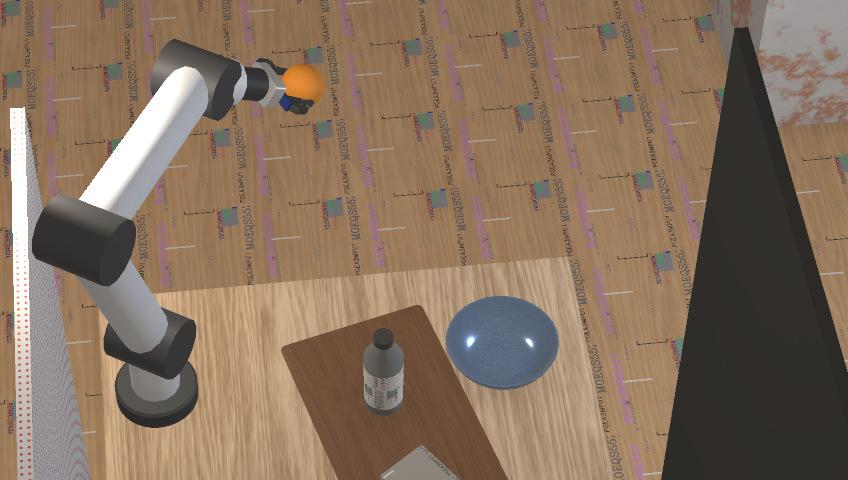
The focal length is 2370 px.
ok so the spot at pixel (393, 410) and the spot at pixel (457, 254), which one is further away from the camera in this shot
The spot at pixel (457, 254) is farther.
I need to know which of the spot at pixel (117, 397) and the spot at pixel (569, 241) is farther from the camera.
My answer is the spot at pixel (569, 241).
How distant is the bowl at pixel (502, 342) from the bottle at pixel (383, 374)?
About 0.25 metres, straight-line.
